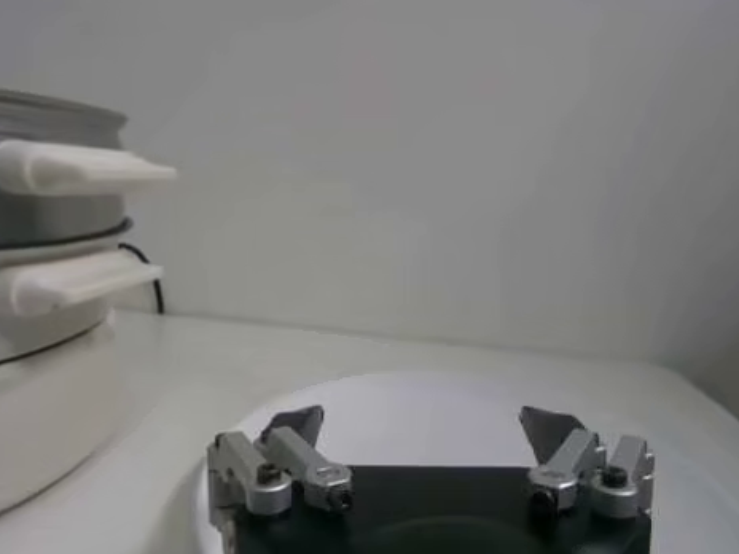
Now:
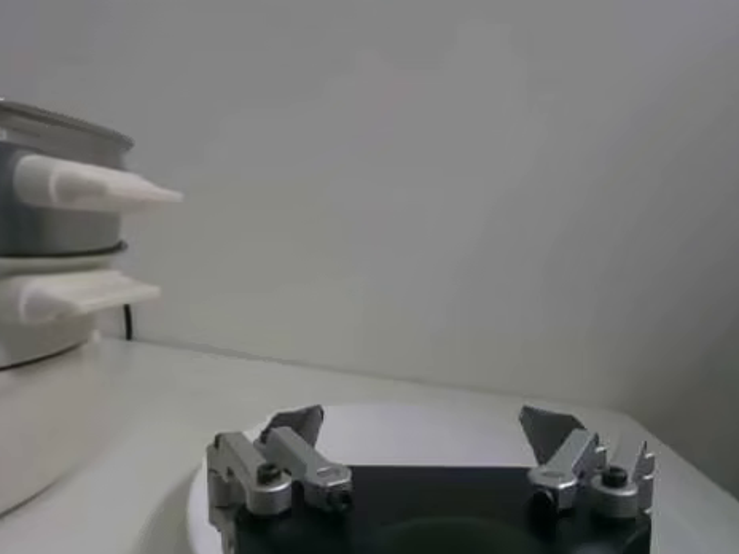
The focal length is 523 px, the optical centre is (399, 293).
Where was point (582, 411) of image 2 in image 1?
[620, 374]
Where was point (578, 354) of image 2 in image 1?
[616, 314]
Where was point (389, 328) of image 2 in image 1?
[416, 294]
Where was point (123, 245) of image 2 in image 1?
[128, 224]
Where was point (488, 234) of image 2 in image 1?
[516, 192]
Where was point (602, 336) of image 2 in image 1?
[642, 295]
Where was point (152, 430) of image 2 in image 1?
[175, 407]
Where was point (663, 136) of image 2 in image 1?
[711, 72]
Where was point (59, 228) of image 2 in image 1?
[51, 215]
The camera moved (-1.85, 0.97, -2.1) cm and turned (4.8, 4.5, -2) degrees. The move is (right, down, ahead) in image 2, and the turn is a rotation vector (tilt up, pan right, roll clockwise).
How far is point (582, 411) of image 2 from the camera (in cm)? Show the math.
In image 1: (620, 374)
Lens distortion: small
With the camera's turn undone = (620, 374) rotated by (-4.8, -4.5, 2) degrees = (573, 423)
Parallax in y = 423 − 411 = 12 px
Pixels from centre = 423 − 293 = 130 px
Depth = (focal length × move down − pixels from centre × move ahead) ÷ parallax = (523 × 0.97 − 130 × (-2.1)) ÷ 12 = (507.31 − (-273)) ÷ 12 = 780.31 ÷ 12 = 65.0 cm
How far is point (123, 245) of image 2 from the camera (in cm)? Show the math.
In image 1: (128, 224)
Lens distortion: small
With the camera's turn undone = (128, 224) rotated by (-4.8, -4.5, 2) degrees = (78, 256)
Parallax in x = 78 − 123 = -45 px
Pixels from centre = 78 − 399 = -321 px
Depth = (focal length × move right − pixels from centre × move ahead) ÷ parallax = (523 × (-1.85) − (-321) × (-2.1)) ÷ (-45) = (-967.55 − 674.1) ÷ (-45) = -1641.65 ÷ (-45) = 36.5 cm
